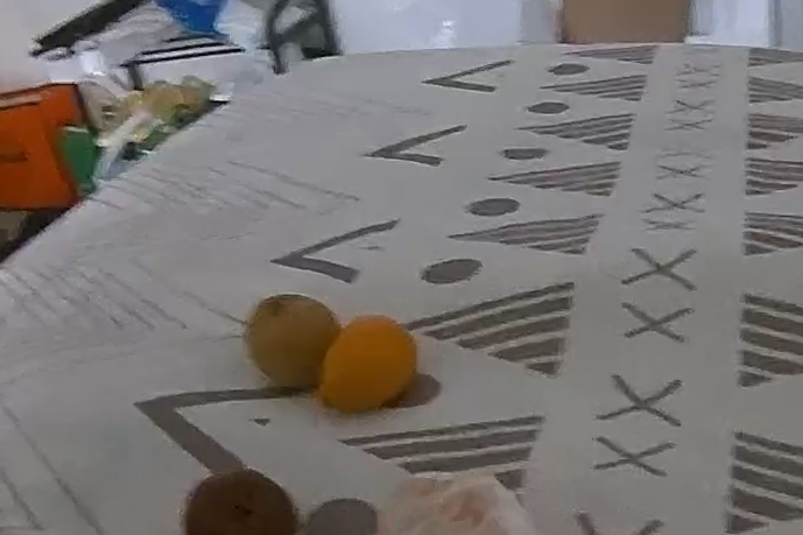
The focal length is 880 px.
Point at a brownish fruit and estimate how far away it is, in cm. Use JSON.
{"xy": [290, 332], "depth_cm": 23.4}
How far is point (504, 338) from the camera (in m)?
0.243
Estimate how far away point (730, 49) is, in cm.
40.5
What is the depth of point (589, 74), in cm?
39.9
